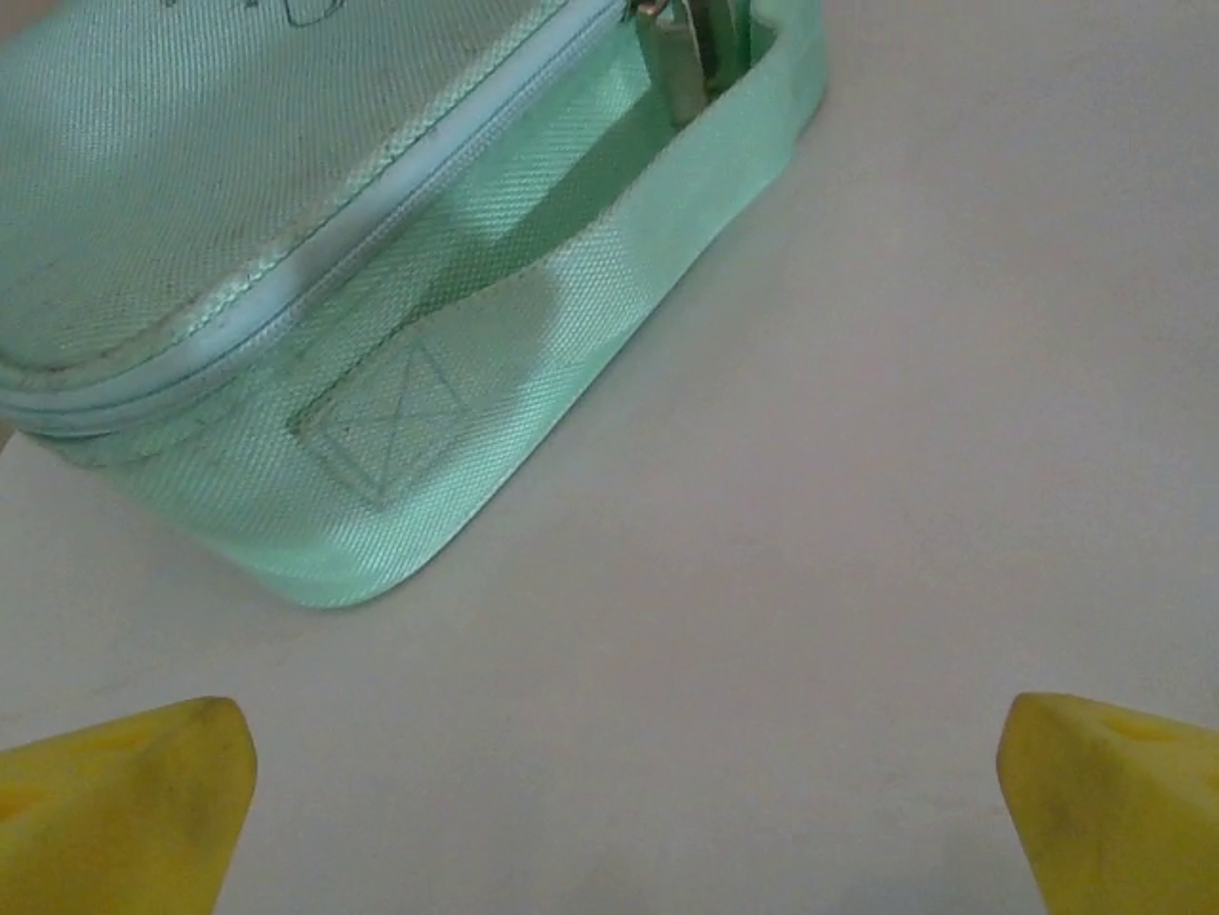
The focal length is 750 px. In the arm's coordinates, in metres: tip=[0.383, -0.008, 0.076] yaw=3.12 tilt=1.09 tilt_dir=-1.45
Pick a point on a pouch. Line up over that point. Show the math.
Pouch: at (231, 172)
Where the gripper would land: (711, 826)
Gap right in the image: about -0.076 m
Gap up in the image: about 0.113 m
Image right, in the arm's axes = (cos(yaw), sin(yaw)) = (cos(3.12), sin(3.12)) = (-1.000, 0.022)
Image up, in the arm's axes = (-sin(yaw), cos(yaw)) = (-0.022, -1.000)
Move = gap right * image right + gap up * image up = -0.076 * (-1.000, 0.022) + 0.113 * (-0.022, -1.000) = (0.074, -0.115) m
Target = tip + move = (0.383, -0.008) + (0.074, -0.115) = (0.457, -0.123) m
Length of the move = sqrt(0.074^2 + (-0.115)^2) = 0.137 m
Lined up before the move (within 0.02 m)? 0.137 >= 0.02, so no
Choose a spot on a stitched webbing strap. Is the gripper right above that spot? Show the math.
Stitched webbing strap: at (574, 325)
Where the gripper would land: (711, 826)
Gap right in the image: about -0.020 m
Gap up in the image: about 0.111 m
Image right, in the arm's axes = (cos(yaw), sin(yaw)) = (cos(3.12), sin(3.12)) = (-1.000, 0.022)
Image up, in the arm's axes = (-sin(yaw), cos(yaw)) = (-0.022, -1.000)
Move = gap right * image right + gap up * image up = -0.020 * (-1.000, 0.022) + 0.111 * (-0.022, -1.000) = (0.018, -0.111) m
Target = tip + move = (0.383, -0.008) + (0.018, -0.111) = (0.401, -0.119) m
Length of the move = sqrt(0.018^2 + (-0.111)^2) = 0.112 m
Lined up (within 0.02 m)? 0.112 >= 0.02, so no
